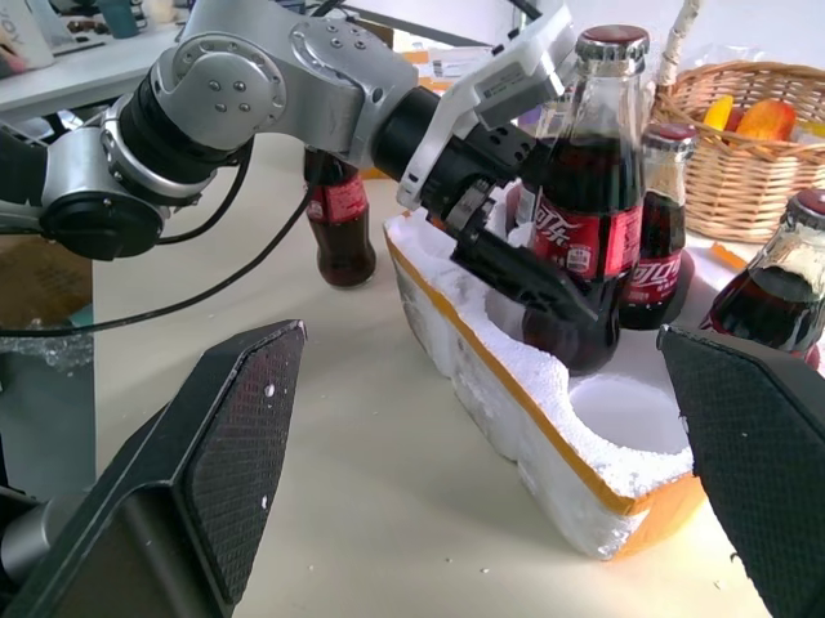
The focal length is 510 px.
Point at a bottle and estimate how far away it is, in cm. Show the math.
Pixel: (588, 213)
Opposite edges: (570, 372), (612, 25)
Size in the image = sqrt((612 - 570)^2 + (372 - 25)^2) = 350 px
Real size: about 17.6 cm
Depth = focal length * real size / size in the image = 510 * 17.6 / 350 = 25.6 cm
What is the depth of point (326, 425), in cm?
36.2
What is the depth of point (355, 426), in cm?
35.9
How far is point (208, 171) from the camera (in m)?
0.284
